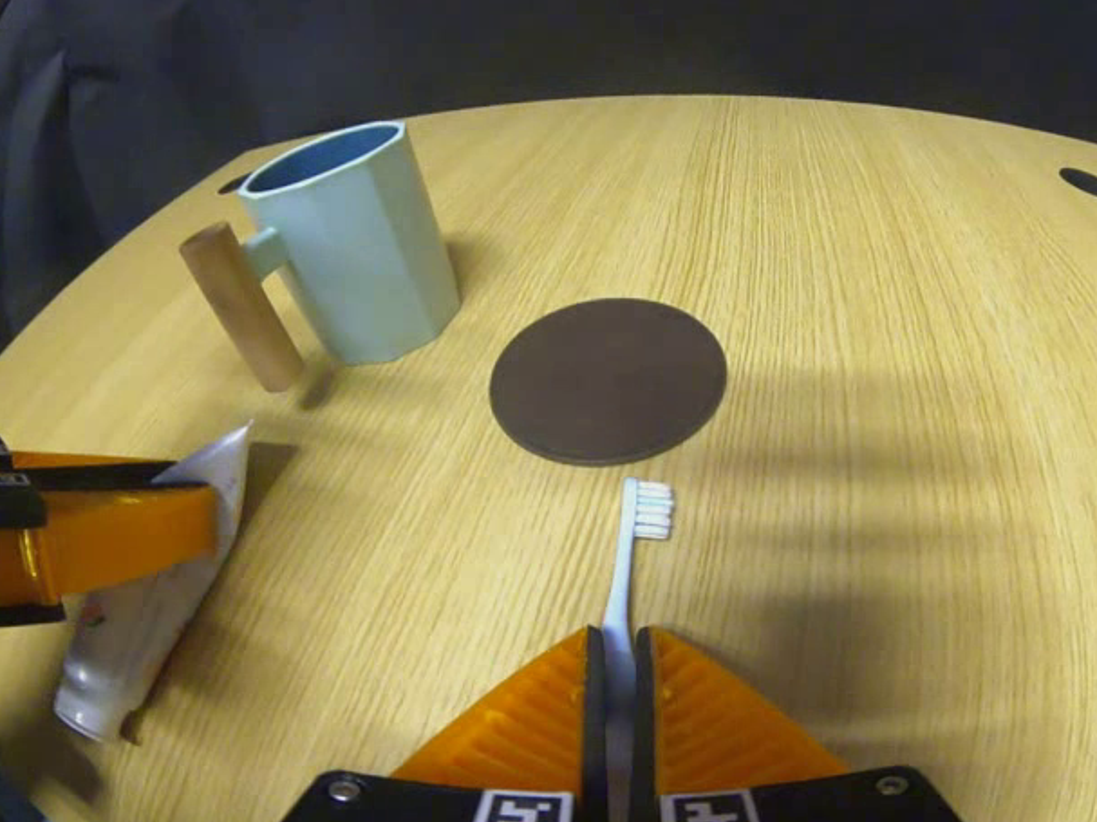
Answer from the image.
Could you tell me whether the dark round coaster would fit into a gap 4 centimetres wide? Return JSON.
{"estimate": false}
how far between the dark round coaster at (609, 373) and the cup at (337, 197)
[cm] Return JSON.
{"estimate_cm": 12.0}
I'd like to know the distance between the toothbrush at (649, 504) and the white toothpaste tube at (150, 604). [cm] Return JSON.
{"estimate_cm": 16.9}
